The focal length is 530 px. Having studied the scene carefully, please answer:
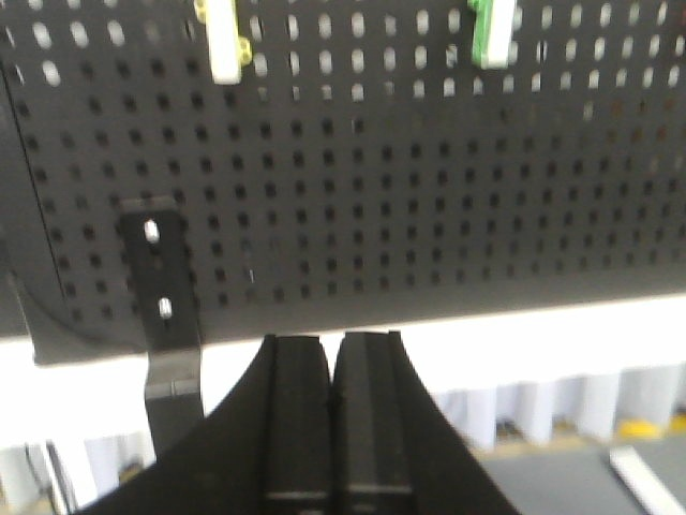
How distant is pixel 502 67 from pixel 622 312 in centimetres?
18.5

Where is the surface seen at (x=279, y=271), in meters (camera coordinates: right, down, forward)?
(-0.030, 0.022, 0.306)

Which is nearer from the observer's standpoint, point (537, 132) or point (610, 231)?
point (537, 132)

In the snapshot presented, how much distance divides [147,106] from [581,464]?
54.41 inches

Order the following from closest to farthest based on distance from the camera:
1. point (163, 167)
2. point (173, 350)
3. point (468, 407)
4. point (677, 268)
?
point (163, 167) → point (173, 350) → point (677, 268) → point (468, 407)

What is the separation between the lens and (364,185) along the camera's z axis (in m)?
0.291

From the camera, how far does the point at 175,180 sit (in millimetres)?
276

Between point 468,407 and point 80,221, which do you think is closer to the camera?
point 80,221

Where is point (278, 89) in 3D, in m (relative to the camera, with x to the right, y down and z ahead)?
(-0.026, -0.072, 0.266)

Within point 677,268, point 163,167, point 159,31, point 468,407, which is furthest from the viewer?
point 468,407

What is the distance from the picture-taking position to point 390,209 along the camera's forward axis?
299mm

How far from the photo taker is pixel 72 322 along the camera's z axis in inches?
11.78

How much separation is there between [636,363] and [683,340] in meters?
0.034

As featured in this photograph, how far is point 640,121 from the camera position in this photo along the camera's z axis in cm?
29.8

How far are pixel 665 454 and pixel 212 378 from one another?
1.419 meters

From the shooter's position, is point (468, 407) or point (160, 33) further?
point (468, 407)

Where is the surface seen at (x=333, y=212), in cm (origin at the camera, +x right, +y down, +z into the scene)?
(0.2, -1.2, 29.6)

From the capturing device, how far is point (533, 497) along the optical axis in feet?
3.952

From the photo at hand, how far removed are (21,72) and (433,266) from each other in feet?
0.776

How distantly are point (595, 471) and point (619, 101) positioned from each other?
1.252 metres

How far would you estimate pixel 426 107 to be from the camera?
0.279 meters

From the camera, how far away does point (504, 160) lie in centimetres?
29.7

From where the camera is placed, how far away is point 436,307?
1.086ft
